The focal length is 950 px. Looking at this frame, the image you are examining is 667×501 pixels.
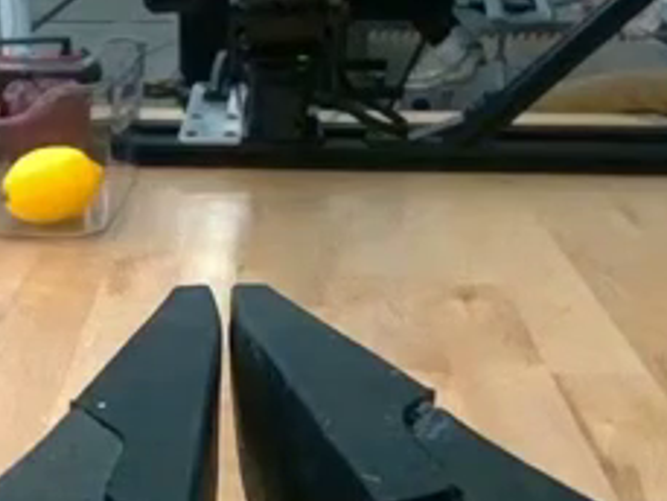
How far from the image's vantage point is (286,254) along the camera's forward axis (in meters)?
0.608

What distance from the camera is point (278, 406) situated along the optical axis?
3.42 inches

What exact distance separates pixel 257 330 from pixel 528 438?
363 millimetres

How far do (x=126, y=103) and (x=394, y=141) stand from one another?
21.6 centimetres

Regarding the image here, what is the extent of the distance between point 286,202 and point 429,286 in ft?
0.514

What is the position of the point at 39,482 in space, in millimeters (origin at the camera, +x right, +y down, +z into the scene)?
(-20, 16, 62)

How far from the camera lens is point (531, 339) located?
526 mm

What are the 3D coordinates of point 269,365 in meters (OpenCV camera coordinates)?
(-0.006, 0.011, 0.089)

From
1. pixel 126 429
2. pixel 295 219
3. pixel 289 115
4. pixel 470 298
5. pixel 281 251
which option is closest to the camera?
pixel 126 429

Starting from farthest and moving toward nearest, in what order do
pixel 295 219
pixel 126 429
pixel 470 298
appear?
pixel 295 219, pixel 470 298, pixel 126 429

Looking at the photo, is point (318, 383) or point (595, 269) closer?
point (318, 383)

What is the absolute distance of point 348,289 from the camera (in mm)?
568

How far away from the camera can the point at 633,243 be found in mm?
656

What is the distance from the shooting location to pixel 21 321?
50.0 cm

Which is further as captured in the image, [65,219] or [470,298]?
[65,219]

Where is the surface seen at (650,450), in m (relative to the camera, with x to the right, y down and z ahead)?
(0.130, 0.083, 0.441)

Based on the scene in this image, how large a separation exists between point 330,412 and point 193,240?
55.0 centimetres

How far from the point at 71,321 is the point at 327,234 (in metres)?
0.201

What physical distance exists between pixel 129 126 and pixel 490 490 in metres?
0.740

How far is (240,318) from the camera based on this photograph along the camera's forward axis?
96mm

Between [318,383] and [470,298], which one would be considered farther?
[470,298]

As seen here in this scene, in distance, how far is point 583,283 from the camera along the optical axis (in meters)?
0.593

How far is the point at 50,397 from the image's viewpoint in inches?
17.17
